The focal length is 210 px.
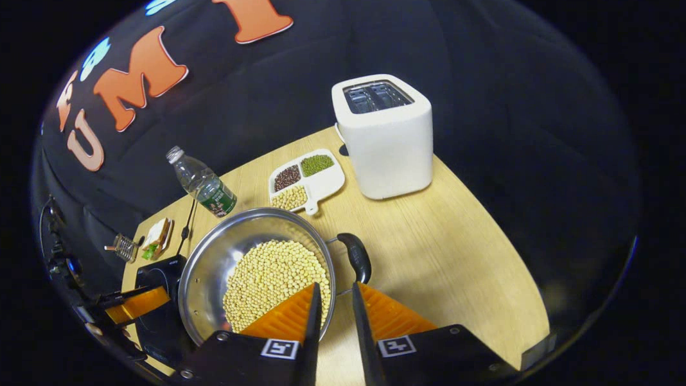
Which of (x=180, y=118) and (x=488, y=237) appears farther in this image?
(x=180, y=118)

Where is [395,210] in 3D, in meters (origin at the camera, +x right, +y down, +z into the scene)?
(0.079, 0.031, 0.302)

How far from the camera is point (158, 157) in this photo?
0.510 meters

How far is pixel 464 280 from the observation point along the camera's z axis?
7.68 inches

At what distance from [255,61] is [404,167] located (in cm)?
53.2

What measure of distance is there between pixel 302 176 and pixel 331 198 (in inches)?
3.60

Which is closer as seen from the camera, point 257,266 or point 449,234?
point 449,234

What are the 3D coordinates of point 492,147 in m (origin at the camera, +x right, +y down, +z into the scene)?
(0.505, -0.174, 0.539)

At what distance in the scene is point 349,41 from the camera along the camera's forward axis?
17.97 inches

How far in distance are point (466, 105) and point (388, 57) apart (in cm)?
31.2

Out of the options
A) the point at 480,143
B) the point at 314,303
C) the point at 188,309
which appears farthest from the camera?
the point at 480,143

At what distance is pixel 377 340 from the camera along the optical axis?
2.77 inches

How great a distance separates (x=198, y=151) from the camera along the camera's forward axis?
1.870 ft

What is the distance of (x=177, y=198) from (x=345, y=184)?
770 mm

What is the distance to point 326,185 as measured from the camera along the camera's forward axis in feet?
1.201

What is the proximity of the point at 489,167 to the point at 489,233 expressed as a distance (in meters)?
0.516

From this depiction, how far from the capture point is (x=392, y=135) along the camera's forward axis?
230 mm

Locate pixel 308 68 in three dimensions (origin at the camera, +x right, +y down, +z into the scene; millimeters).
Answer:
(-96, -421, 500)

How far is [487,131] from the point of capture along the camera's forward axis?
0.525 meters

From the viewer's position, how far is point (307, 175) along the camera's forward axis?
40.8 centimetres

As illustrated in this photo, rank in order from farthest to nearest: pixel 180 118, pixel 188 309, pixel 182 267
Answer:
pixel 180 118 > pixel 182 267 > pixel 188 309

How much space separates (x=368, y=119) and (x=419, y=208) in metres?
0.163

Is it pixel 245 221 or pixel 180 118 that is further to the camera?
pixel 180 118
